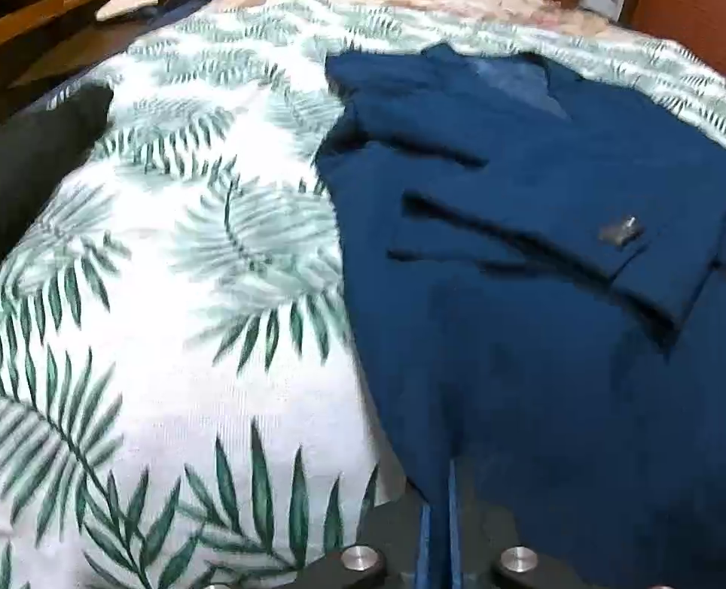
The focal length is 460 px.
Which one is closer up, pixel <571, 210> or pixel <358, 116>? Use a full sentence. Between pixel <571, 210> and pixel <358, 116>, the lens is nearest to pixel <571, 210>.
Estimate how far from the lens pixel <128, 362> is. No need to be exact. Use a full sentence. The distance between the lens and pixel <128, 362> is 0.15 metres.
From the camera's point of view, which is nearer: pixel <101, 528> or pixel <93, 138>? Use a full sentence. From the camera's viewpoint, the closer of pixel <101, 528> and pixel <93, 138> is pixel <101, 528>.
How much distance separates the camera from pixel <593, 193>? No need to be exact. Use a full sentence. The distance between the lens and pixel <593, 193> is 0.22 metres.
How far from pixel <593, 193> is pixel <571, 210>? No need to be exact. Use a full sentence. The direct distance between pixel <571, 210> and pixel <593, 193> works out to 0.03 metres.
Tell me the distance between the camera and pixel <501, 540>. No need to be exact. Use a full sentence. Pixel <501, 540> appears at a camera distance of 0.08 metres.
